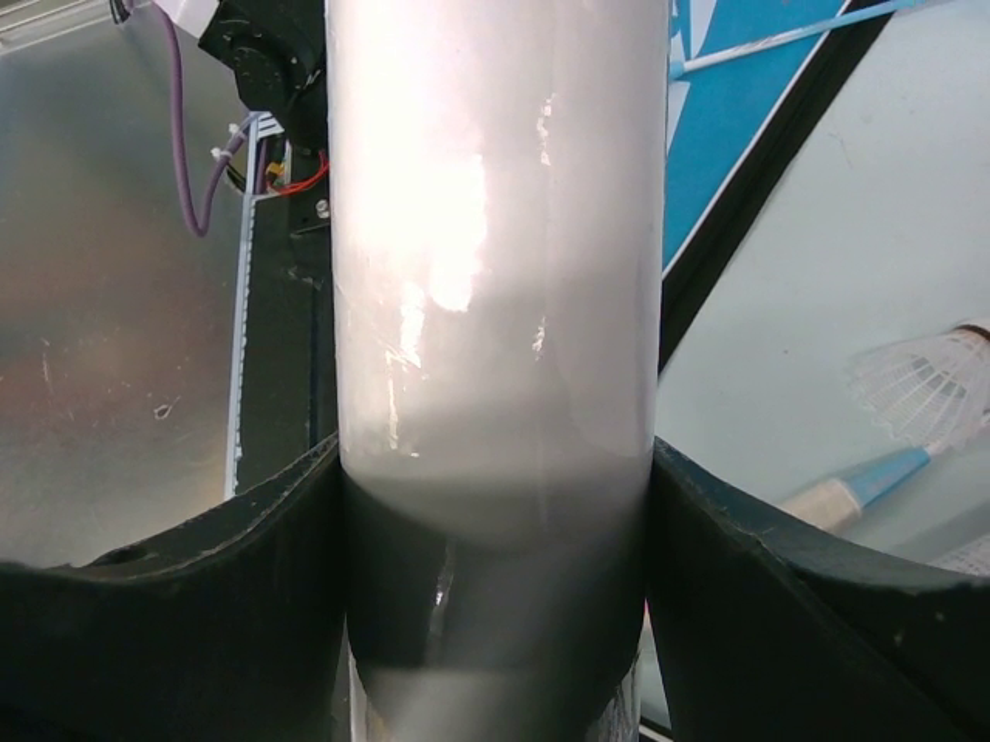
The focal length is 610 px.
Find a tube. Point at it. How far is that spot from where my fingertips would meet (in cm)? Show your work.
Where the fingertips would meet: pixel (496, 443), depth ≈ 14.9 cm
Tube: pixel (500, 150), depth ≈ 8.8 cm
Forward = object depth − fingertip depth = 8.8 − 14.9 = -6.1 cm
Right of the fingertips ≈ 0.1 cm
Down from the fingertips ≈ -4.9 cm
Total distance = √(forward² + right² + down²) = √((-6.1)² + 0.1² + (-4.9)²) = 7.8 cm
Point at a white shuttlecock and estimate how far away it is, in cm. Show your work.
Position in the image: (922, 387)
Edge pixels: (916, 340), (949, 447)
Span in the image = √((949 − 916)² + (447 − 340)²) = 112 px
Physical span ≈ 6.4 cm
Distance from the camera = focal length × physical span ÷ span in the image = 610 × 6.4 ÷ 112 = 34.9 cm
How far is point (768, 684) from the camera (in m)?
0.070
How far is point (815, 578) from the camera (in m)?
0.061
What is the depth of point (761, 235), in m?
0.395
